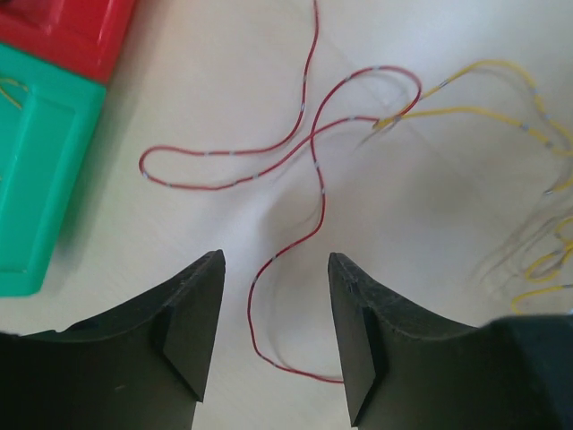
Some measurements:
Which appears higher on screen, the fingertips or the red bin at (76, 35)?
The red bin at (76, 35).
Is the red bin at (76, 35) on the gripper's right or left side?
Left.
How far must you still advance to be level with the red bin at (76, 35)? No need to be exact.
0.08 m.
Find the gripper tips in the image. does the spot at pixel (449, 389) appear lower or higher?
Lower.
